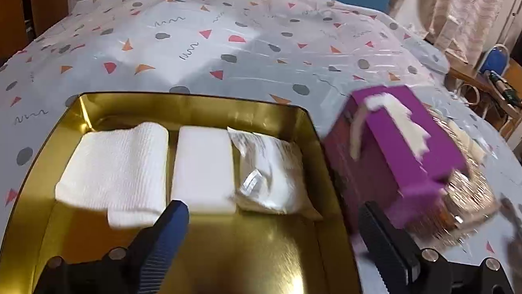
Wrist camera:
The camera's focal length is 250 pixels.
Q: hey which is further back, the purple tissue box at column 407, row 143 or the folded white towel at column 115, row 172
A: The folded white towel.
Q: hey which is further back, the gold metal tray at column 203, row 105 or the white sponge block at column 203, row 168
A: The gold metal tray.
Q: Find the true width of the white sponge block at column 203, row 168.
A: Approximately 5.9 cm.
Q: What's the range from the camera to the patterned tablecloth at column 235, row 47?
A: Approximately 47.2 cm.
